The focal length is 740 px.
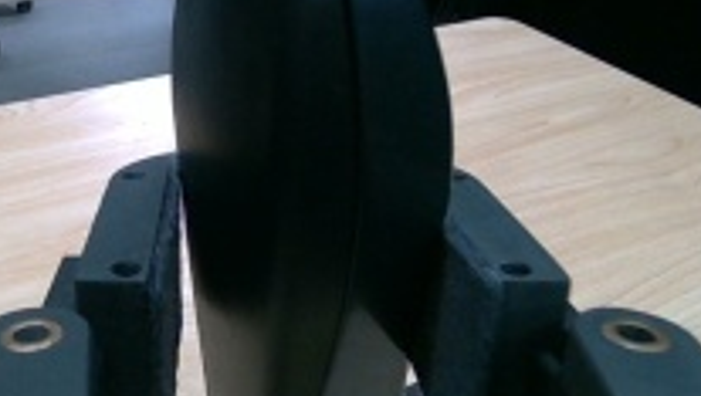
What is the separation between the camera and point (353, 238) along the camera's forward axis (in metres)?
0.080

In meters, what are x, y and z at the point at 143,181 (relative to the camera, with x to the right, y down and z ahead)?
(-0.030, -0.002, 0.103)

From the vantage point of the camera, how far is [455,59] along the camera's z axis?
672mm

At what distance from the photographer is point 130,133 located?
0.498m

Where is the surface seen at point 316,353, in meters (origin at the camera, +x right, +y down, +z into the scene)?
(-0.004, 0.018, 0.085)

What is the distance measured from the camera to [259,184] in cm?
8.3

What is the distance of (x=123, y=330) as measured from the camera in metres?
0.075

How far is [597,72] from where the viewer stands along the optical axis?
68.1cm

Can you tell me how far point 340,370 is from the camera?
8.7cm

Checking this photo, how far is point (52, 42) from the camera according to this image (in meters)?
1.909

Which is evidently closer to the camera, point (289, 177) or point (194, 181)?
point (289, 177)

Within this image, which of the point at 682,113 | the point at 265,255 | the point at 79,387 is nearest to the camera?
the point at 79,387

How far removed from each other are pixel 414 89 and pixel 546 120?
0.534 meters

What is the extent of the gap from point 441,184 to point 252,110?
2.3 centimetres

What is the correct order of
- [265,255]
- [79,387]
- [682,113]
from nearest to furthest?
[79,387], [265,255], [682,113]

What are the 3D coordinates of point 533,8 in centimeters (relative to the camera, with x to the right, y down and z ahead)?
(37.3, -39.9, 162.7)

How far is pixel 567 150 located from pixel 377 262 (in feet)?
1.631

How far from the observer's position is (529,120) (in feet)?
1.934

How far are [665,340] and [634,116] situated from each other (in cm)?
57.9

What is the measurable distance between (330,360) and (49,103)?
1.621ft

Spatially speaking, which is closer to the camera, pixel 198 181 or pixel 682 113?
pixel 198 181

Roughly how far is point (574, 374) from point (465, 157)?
18.27 inches

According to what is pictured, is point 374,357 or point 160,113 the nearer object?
point 374,357
